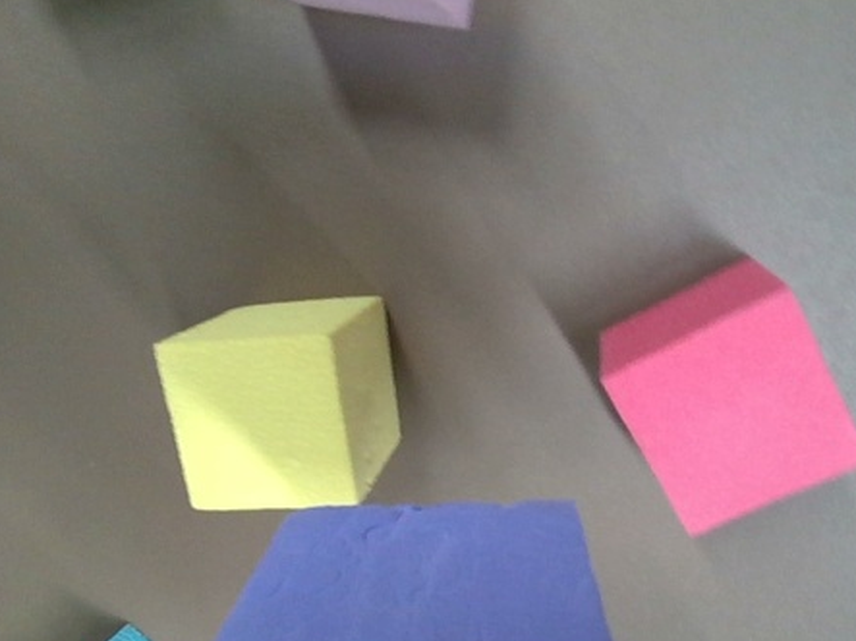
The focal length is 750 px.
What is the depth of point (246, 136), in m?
0.272
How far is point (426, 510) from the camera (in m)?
0.153
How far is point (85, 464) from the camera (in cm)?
32.8
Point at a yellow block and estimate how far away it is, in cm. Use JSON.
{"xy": [279, 390], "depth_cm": 23.5}
